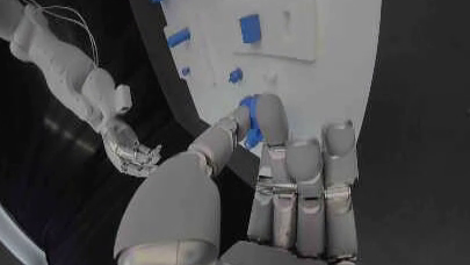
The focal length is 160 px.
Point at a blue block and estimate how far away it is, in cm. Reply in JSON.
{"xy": [250, 24], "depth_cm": 12.9}
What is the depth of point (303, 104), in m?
0.163
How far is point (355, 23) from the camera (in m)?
0.085
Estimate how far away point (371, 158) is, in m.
0.135
